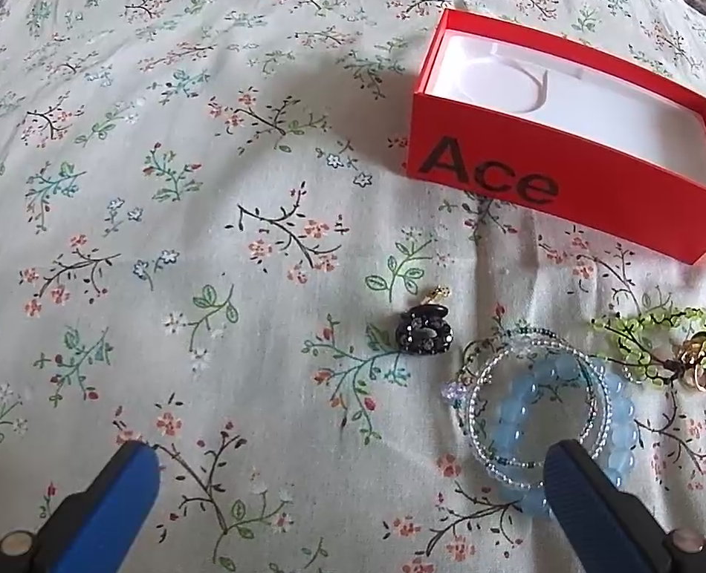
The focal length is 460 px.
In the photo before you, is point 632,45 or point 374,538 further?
point 632,45

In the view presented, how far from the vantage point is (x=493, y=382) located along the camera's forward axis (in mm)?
184

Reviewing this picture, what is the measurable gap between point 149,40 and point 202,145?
16.8cm

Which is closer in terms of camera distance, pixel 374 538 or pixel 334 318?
pixel 374 538

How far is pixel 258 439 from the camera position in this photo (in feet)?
0.566

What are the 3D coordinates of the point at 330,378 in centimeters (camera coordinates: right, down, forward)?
(-0.9, 3.8, 18.5)

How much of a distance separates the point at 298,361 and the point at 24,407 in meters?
0.134

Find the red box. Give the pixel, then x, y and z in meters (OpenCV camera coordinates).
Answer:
[576, 145], at (0.099, -0.064, 0.180)

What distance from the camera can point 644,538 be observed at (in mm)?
62

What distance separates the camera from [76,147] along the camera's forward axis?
0.245 m

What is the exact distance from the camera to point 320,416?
0.177 m

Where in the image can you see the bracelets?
[554, 421]

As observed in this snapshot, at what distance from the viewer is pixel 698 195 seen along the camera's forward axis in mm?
170

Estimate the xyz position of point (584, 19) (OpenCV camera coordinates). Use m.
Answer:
(0.223, -0.263, 0.348)

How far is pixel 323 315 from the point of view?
7.81 inches

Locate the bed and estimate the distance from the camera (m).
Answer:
(218, 264), 0.201 m

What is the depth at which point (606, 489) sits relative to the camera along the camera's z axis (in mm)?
80

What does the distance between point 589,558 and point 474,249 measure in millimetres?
162

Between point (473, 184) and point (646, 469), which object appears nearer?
point (646, 469)

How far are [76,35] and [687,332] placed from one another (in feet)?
1.846
